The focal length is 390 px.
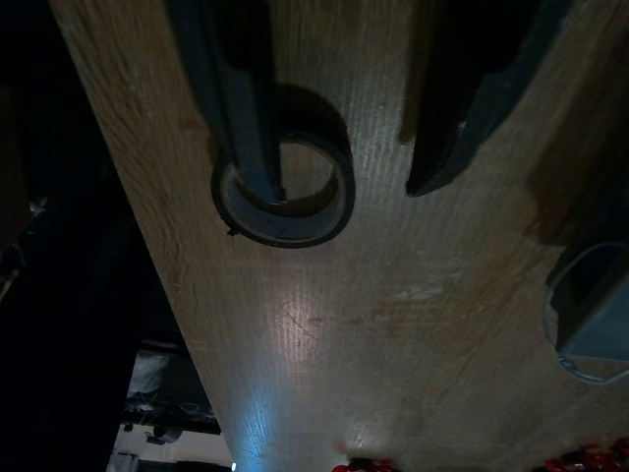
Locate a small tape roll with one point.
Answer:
(283, 192)

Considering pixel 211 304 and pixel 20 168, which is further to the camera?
pixel 20 168

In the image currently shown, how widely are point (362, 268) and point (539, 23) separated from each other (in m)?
0.118

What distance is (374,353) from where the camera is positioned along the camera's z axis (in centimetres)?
22.7

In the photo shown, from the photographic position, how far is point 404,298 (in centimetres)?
18.5

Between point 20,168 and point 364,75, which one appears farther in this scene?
point 20,168

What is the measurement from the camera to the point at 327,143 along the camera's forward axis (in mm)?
117

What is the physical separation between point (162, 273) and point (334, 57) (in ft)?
0.405

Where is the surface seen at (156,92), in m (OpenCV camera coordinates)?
(-0.046, -0.044, 0.114)

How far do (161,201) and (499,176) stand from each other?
0.120 m

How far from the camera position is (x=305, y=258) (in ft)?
0.545

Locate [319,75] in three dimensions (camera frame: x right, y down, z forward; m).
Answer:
(0.002, -0.046, 0.108)

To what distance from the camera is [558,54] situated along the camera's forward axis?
3.96 inches

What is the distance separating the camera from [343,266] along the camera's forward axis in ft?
0.556

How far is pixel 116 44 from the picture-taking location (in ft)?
0.342

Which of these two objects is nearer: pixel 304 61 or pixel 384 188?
pixel 304 61

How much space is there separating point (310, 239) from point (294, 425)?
0.806ft

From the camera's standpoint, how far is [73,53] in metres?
0.107
